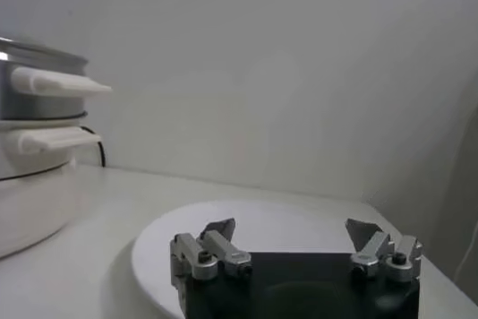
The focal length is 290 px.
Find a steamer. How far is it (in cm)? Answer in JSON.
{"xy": [24, 79], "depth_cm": 27.3}
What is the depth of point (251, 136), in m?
0.677
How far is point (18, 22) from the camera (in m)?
0.618
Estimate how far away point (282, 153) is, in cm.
68.9
